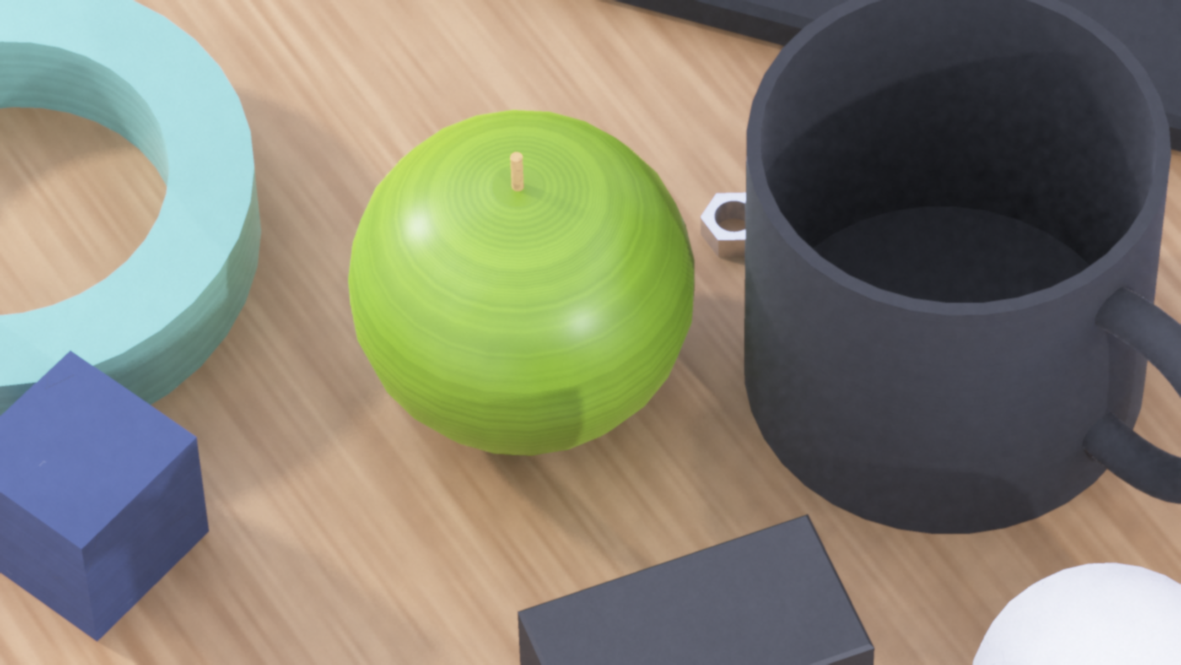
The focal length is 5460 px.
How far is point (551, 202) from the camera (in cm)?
114.2
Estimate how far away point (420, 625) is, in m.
1.162
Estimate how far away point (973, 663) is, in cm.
115.4
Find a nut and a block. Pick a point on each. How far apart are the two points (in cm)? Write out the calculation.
Nut: at (719, 213), depth: about 122.0 cm
Block: at (94, 494), depth: about 113.9 cm
Gap across the image: about 14.6 cm
Depth gap = 122.0 - 113.9 = 8.1 cm
Straight-line distance = sqrt(gap across the image^2 + depth gap^2) = sqrt(14.6^2 + 8.1^2) = 16.7 cm
